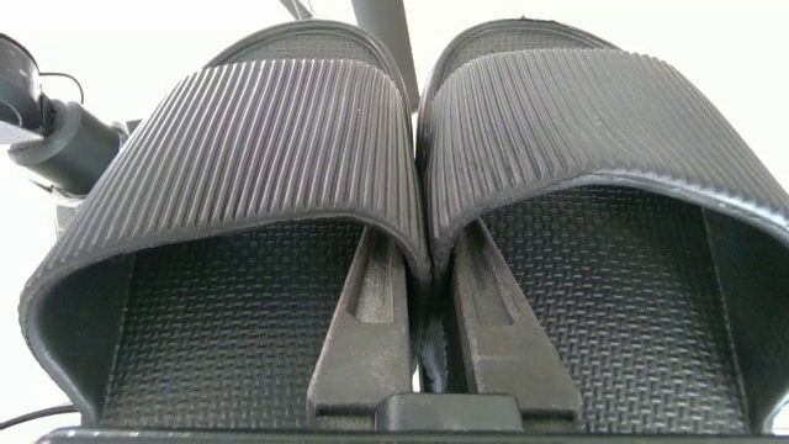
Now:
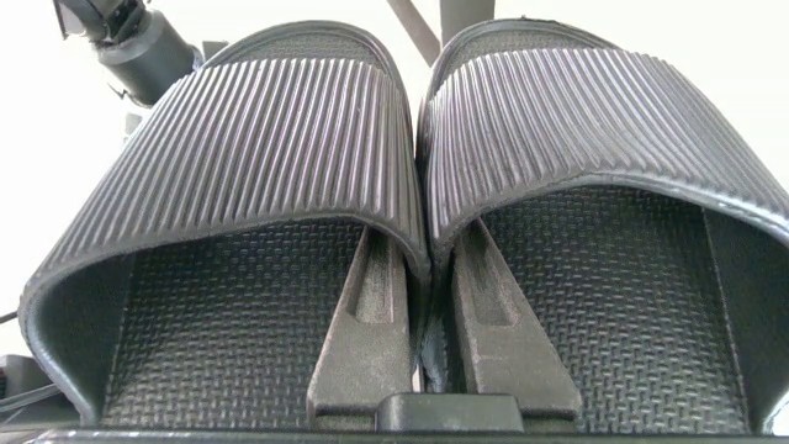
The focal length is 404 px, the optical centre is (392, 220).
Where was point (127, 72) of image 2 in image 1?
[50, 167]
